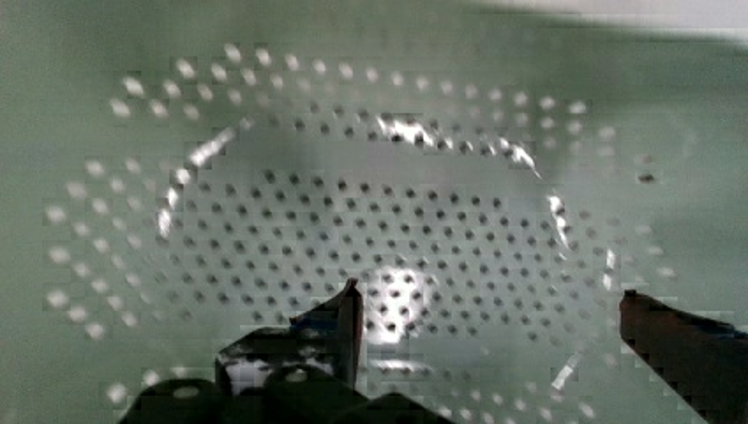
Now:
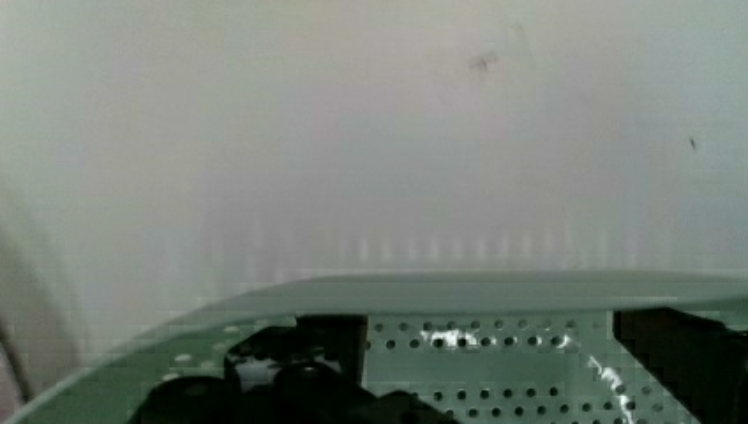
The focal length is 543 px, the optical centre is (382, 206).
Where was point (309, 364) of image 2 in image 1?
on the gripper
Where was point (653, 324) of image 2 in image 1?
on the gripper
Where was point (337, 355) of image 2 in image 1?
on the gripper
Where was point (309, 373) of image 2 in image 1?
on the gripper
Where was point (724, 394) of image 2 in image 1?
on the gripper
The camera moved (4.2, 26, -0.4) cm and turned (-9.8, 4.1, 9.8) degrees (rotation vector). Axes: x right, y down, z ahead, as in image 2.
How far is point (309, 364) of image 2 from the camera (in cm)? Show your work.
Same point in image 1: it moves with the camera, so can't triangulate
Estimated depth ≈ 10.4 cm
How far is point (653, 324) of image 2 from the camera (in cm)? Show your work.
Same point in image 1: it moves with the camera, so can't triangulate
Estimated depth ≈ 14.7 cm
